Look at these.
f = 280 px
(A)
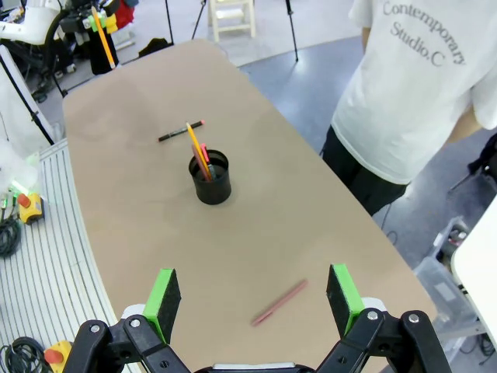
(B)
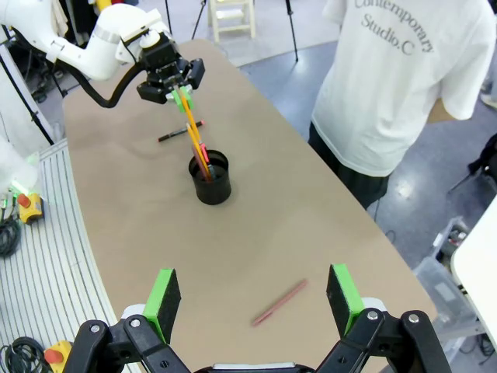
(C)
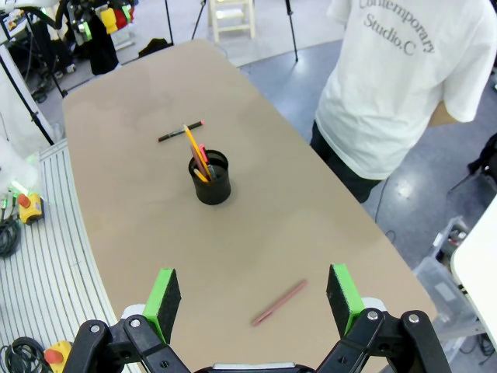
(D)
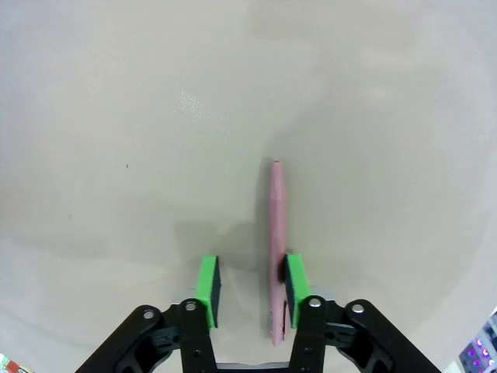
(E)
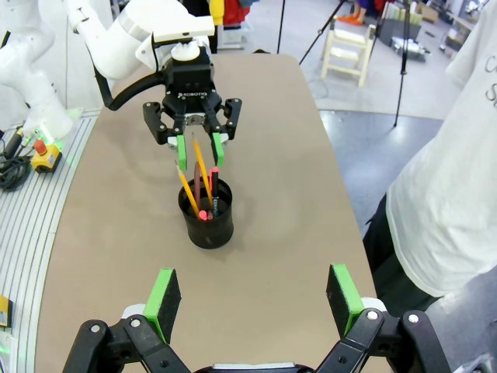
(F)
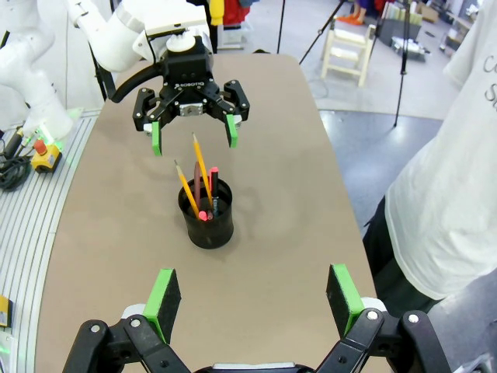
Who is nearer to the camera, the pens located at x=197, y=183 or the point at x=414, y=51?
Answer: It's the pens located at x=197, y=183.
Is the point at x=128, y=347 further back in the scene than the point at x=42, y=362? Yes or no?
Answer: No
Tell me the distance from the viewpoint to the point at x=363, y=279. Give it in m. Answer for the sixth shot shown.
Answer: Around 0.448 m.
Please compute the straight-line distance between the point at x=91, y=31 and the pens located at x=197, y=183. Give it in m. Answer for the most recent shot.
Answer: It comes to 0.395 m.
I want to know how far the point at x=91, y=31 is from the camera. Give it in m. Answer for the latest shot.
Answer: Roughly 0.437 m from the viewpoint.
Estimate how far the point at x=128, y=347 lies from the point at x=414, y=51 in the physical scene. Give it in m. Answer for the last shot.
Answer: Close to 4.293 m.
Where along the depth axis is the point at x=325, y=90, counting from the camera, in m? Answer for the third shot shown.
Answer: About 0.814 m.
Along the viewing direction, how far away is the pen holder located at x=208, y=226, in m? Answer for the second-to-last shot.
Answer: It's about 0.417 m away.
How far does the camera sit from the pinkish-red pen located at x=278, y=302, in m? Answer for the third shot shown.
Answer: That's 0.524 m.
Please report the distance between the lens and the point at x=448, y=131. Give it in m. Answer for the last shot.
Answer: 0.432 m.
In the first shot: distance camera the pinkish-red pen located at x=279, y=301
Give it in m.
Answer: Its depth is about 0.526 m.
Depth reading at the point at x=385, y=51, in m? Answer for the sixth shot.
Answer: Maybe 3.179 m.
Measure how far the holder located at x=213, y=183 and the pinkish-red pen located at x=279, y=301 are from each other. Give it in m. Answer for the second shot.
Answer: It comes to 0.272 m.
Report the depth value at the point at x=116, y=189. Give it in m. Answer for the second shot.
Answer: Somewhere near 0.659 m.
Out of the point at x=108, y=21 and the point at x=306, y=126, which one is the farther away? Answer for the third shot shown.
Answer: The farther one is the point at x=306, y=126.
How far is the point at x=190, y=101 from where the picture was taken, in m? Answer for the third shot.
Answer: Looks like 0.810 m.
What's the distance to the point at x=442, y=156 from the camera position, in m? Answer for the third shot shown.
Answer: Roughly 1.901 m from the viewpoint.
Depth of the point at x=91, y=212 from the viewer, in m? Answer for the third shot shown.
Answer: About 0.625 m.
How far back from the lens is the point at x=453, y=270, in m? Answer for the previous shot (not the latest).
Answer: About 0.475 m from the camera.
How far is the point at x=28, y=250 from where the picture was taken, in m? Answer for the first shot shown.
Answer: The point at x=28, y=250 sits about 0.700 m away.
